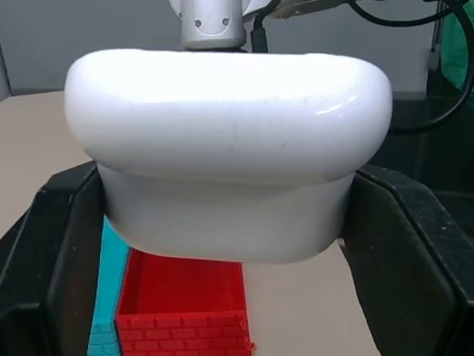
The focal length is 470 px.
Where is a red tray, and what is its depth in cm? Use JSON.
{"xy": [164, 320], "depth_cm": 24.0}
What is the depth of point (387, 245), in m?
0.076
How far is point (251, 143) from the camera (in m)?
0.073
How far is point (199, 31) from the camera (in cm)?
33.8
